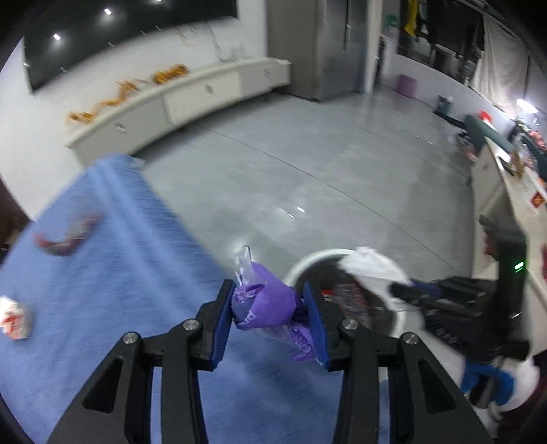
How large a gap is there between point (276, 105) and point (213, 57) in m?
0.688

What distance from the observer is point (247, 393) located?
115mm

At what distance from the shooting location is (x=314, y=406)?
10.7cm

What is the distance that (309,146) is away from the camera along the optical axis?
3.733 feet

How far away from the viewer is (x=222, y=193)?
906mm

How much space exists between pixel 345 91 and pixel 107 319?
98.27 inches

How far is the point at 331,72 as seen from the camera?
1.471m

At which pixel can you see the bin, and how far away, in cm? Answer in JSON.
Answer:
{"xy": [307, 262], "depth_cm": 40.0}

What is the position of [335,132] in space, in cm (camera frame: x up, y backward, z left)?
(66.6, -126.8, -43.7)

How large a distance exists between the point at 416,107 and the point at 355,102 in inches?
49.40

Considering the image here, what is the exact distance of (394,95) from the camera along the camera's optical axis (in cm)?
221.6

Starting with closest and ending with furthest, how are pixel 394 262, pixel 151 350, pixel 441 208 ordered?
pixel 151 350, pixel 394 262, pixel 441 208

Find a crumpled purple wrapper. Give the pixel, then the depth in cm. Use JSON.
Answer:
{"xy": [265, 304], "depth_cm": 8.8}

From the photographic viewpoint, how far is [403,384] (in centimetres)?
4.1

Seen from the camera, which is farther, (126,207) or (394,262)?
(394,262)

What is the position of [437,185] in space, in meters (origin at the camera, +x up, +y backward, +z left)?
(0.274, -0.976, -1.029)

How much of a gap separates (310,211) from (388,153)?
0.790 meters

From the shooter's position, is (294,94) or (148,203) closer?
(148,203)

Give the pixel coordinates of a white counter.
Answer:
(512,205)

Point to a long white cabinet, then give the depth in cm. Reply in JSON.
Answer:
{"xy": [177, 102], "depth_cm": 102.3}

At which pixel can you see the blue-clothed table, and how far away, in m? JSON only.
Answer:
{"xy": [120, 273], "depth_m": 0.169}

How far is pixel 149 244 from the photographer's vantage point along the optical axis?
0.189 metres
